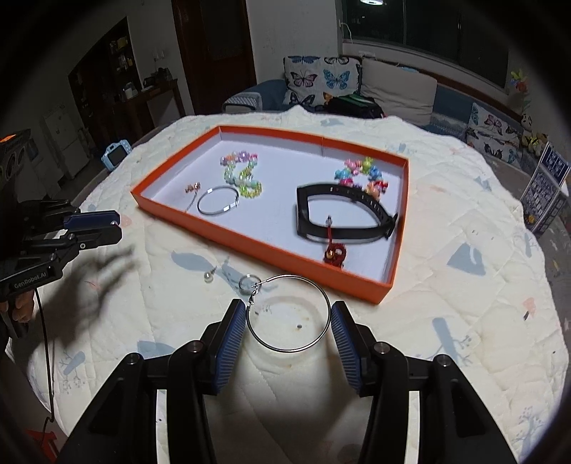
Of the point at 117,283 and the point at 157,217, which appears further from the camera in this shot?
the point at 157,217

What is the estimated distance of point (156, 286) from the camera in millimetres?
170

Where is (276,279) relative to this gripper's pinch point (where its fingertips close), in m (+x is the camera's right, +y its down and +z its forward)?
(-0.009, -0.011, 0.042)

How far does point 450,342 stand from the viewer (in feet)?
0.383

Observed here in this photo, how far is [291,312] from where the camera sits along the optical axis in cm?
15.3

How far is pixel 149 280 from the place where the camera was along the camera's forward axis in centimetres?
17.4

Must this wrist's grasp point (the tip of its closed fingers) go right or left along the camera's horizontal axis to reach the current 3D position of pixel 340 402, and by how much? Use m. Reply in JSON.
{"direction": "right", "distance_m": 0.032}

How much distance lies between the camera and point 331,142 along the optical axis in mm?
262

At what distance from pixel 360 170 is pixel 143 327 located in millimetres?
285

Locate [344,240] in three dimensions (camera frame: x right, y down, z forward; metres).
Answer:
(0.051, -0.006, 0.189)

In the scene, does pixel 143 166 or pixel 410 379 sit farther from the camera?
pixel 143 166

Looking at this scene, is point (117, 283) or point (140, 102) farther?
point (140, 102)

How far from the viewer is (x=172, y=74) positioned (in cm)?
168.0

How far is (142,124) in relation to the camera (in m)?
2.201

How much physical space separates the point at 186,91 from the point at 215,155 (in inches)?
99.44

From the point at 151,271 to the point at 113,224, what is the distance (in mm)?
59

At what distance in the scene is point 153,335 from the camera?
5.57 inches

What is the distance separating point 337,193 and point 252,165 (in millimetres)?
121

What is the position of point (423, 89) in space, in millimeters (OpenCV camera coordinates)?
(1045, -1199, 1099)

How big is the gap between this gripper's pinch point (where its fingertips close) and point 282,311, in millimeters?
27

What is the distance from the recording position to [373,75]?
1189mm

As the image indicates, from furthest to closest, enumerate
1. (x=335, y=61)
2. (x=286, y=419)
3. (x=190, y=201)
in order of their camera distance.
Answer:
(x=335, y=61) > (x=190, y=201) > (x=286, y=419)

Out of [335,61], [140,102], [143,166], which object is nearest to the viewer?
[143,166]

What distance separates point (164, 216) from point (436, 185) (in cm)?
33.3

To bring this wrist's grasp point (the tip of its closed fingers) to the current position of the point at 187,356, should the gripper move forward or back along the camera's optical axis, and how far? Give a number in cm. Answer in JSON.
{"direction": "back", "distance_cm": 6.0}

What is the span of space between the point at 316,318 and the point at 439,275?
4.46 inches

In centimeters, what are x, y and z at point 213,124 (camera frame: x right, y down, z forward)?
(-16.2, -27.3, 41.6)
